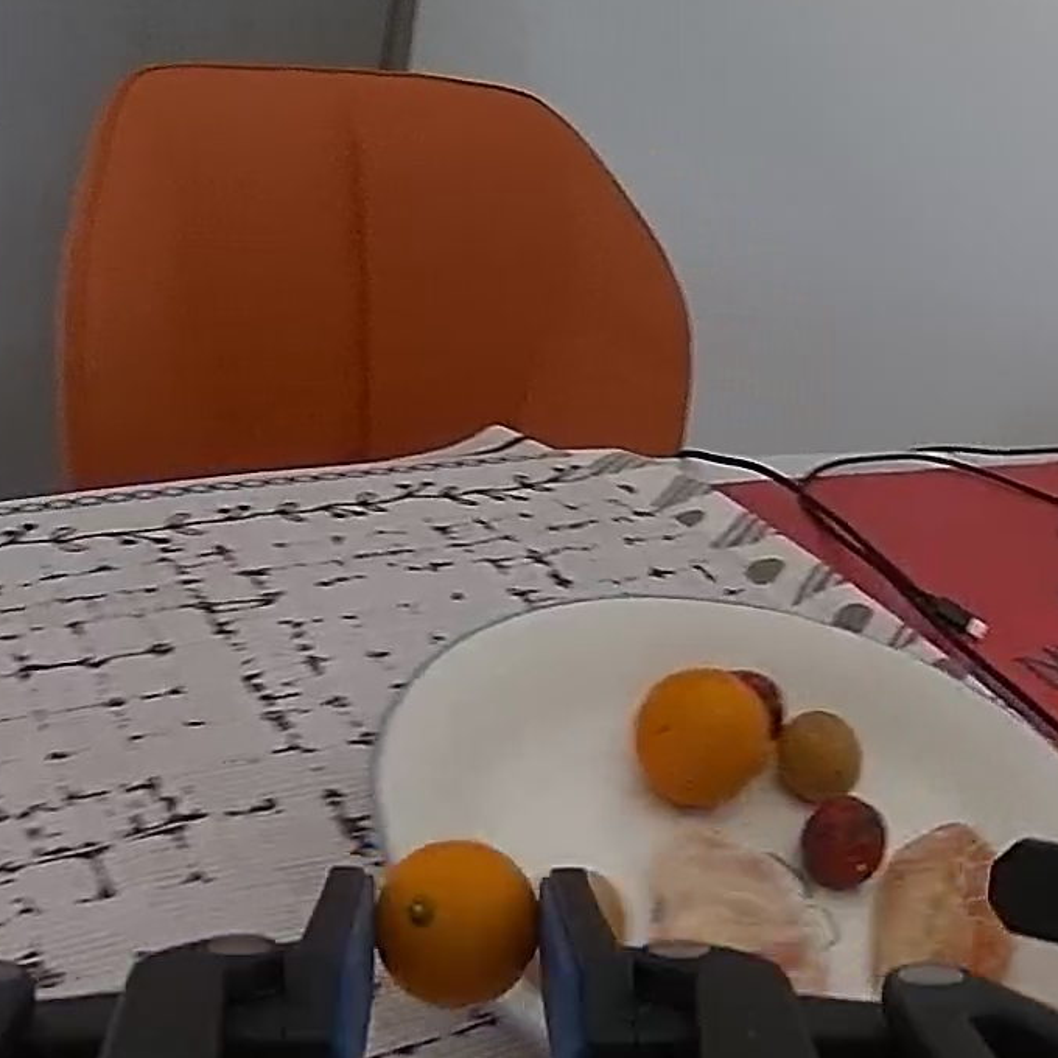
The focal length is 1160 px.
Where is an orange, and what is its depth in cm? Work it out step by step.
Pixel: (453, 906)
Endpoints: (456, 840), (456, 1005)
Apparent size = 1005 − 840 = 165 px
Actual size ≈ 2.1 cm
Depth = focal length × actual size ÷ apparent size = 1160 × 2.1 ÷ 165 = 14.8 cm
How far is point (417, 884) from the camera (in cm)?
14.3
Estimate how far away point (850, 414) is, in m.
1.075
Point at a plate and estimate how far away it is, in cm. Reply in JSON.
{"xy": [504, 746], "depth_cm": 31.0}
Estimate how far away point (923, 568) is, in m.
0.525
